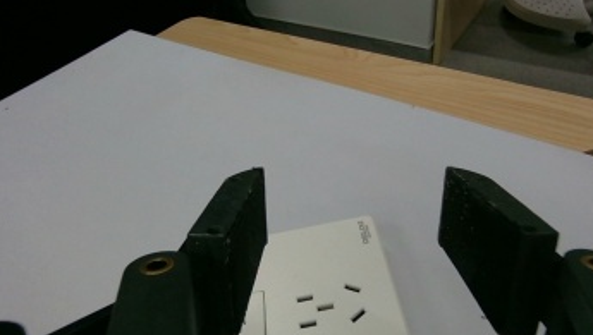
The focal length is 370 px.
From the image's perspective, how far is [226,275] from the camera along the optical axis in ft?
0.247

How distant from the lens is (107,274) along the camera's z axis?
0.787ft

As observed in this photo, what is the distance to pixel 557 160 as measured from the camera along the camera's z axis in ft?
0.785

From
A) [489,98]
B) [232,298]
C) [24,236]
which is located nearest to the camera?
[232,298]

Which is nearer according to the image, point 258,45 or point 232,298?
point 232,298

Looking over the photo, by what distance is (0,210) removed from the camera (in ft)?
0.985

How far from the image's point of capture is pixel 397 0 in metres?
1.312

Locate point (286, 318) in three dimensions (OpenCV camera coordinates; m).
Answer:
(-0.005, 0.070, 0.174)

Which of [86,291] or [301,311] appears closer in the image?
[301,311]

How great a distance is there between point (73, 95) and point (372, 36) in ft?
4.099

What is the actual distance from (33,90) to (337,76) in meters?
0.339

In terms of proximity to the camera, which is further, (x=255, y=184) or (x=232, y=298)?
(x=255, y=184)

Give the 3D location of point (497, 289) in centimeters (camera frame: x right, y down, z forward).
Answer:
(4.5, 2.7, 7.9)

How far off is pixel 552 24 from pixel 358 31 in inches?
29.11

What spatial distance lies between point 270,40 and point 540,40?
1397 mm

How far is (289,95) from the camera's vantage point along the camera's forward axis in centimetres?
34.6

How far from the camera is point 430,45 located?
1357mm

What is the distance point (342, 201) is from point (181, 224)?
110 mm

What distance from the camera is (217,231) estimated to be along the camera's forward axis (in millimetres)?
77

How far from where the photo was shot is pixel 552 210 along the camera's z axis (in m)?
0.213

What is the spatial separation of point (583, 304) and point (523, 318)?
2.0cm

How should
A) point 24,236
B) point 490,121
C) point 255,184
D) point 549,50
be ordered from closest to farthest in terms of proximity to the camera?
point 255,184
point 24,236
point 490,121
point 549,50

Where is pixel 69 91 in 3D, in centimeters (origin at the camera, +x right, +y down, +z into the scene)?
(-24.4, -8.2, 42.1)
